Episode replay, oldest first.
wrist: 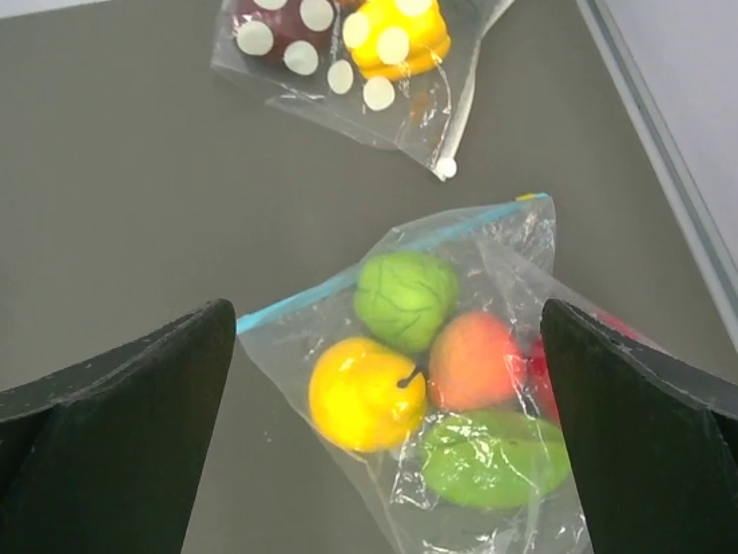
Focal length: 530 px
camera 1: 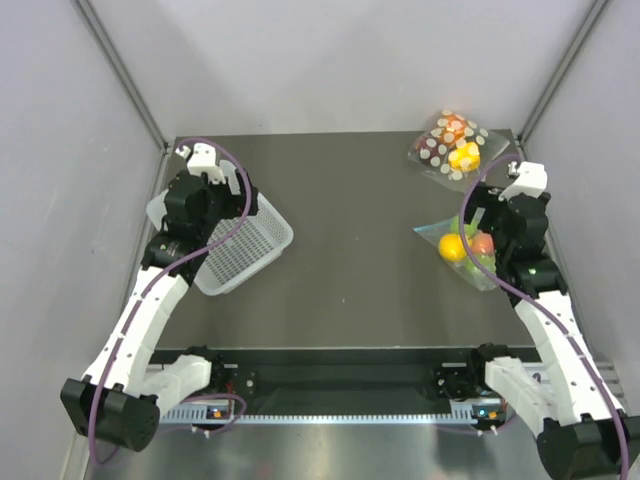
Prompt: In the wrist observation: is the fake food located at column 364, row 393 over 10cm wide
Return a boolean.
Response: false

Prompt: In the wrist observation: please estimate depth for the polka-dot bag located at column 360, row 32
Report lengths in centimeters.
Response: roughly 45cm

